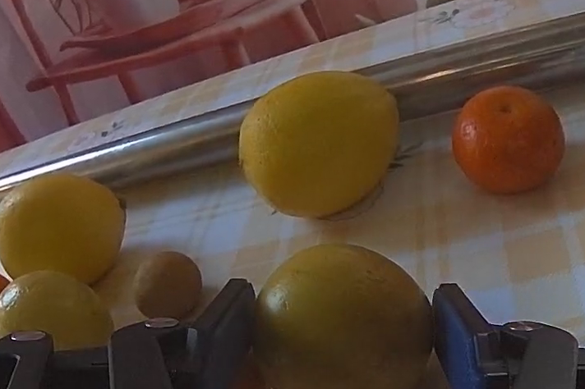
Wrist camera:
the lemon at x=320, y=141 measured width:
0.059 meters.
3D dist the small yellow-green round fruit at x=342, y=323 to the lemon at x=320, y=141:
0.103 meters.
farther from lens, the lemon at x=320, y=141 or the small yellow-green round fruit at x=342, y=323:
The lemon.
